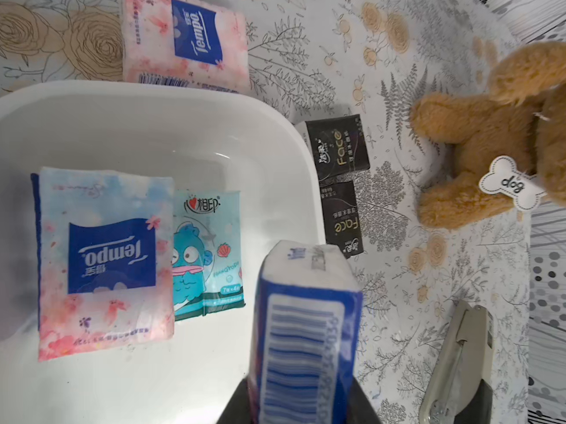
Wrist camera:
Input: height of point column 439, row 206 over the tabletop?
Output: 25 millimeters.
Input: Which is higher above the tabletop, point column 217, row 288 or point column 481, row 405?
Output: Point column 481, row 405.
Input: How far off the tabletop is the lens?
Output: 214 millimeters.
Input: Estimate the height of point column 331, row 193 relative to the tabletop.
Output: 23 millimeters.
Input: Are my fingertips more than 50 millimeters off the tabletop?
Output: Yes.
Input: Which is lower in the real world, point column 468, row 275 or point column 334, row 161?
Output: Point column 468, row 275.
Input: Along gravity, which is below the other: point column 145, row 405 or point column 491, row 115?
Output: Point column 145, row 405.
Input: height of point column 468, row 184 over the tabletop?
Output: 47 millimeters.
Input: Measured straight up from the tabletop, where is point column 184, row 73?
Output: 28 millimeters.
